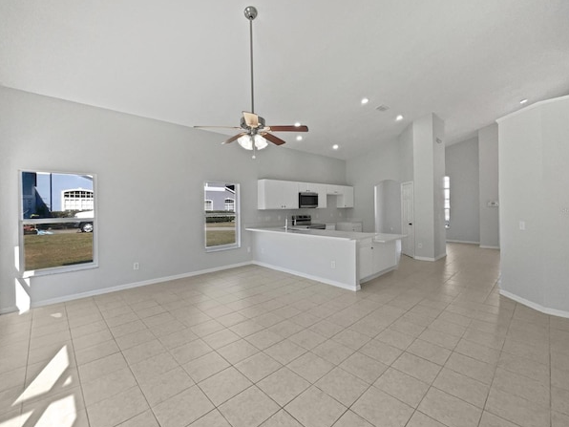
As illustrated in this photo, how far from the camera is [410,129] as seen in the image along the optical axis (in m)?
6.39

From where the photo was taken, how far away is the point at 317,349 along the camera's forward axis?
7.89 feet

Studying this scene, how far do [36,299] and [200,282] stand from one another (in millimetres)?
2194

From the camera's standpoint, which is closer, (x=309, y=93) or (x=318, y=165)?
(x=309, y=93)

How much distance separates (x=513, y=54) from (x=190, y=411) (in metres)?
6.04

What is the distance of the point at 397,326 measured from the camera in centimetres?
281

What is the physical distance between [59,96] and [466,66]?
6242mm

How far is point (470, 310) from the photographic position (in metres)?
3.17

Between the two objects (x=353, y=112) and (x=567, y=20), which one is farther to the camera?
(x=353, y=112)

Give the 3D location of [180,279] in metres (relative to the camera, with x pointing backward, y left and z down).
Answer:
(-4.86, 1.99, 1.26)

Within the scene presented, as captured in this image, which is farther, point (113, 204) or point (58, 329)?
point (113, 204)

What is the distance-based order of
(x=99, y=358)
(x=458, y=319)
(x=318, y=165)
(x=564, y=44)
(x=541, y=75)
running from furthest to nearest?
(x=318, y=165)
(x=541, y=75)
(x=564, y=44)
(x=458, y=319)
(x=99, y=358)

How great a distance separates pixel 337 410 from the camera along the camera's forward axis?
167 cm

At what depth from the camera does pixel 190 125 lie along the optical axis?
491cm

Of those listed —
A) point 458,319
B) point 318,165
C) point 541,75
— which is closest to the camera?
point 458,319

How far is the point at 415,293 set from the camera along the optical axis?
385 cm

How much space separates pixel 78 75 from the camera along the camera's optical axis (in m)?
3.23

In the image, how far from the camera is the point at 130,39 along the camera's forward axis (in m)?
2.70

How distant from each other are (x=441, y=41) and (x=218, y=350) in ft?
15.3

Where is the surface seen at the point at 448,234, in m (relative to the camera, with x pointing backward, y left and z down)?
(-9.13, -6.15, 0.78)

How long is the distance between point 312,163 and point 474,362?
602cm

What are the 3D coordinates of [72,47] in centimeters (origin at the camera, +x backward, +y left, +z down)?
(-275, 231, -182)

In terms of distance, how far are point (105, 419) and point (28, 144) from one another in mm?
3762
